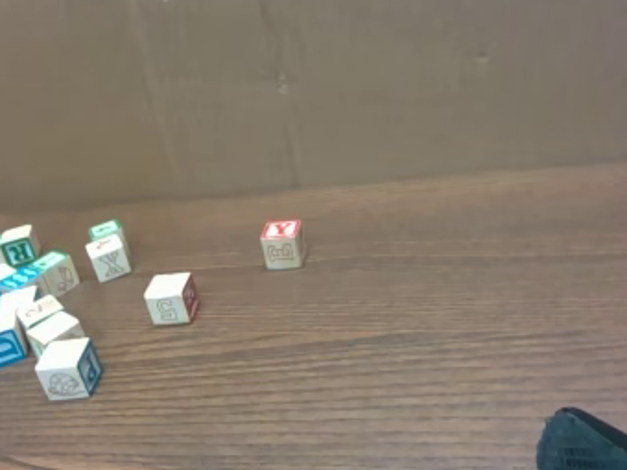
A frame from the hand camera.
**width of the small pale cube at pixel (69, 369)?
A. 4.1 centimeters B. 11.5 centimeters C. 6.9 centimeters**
A. 4.1 centimeters

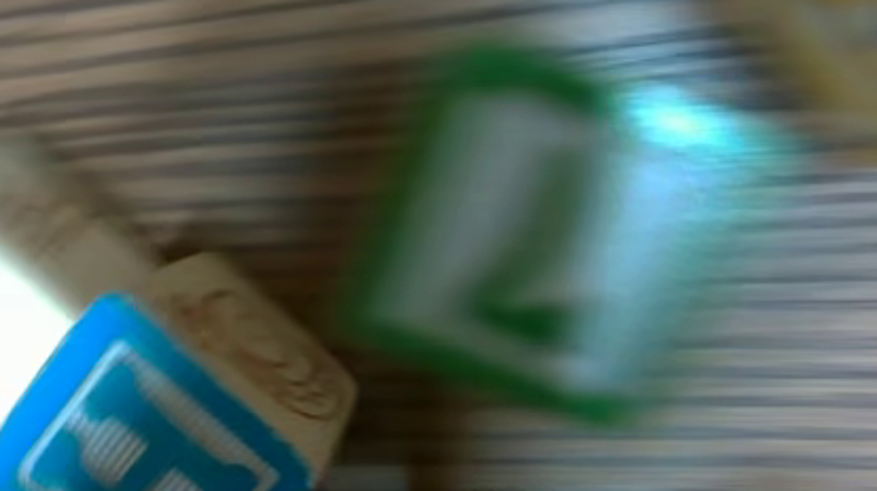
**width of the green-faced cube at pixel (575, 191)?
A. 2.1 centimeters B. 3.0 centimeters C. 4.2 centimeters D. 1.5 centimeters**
C. 4.2 centimeters

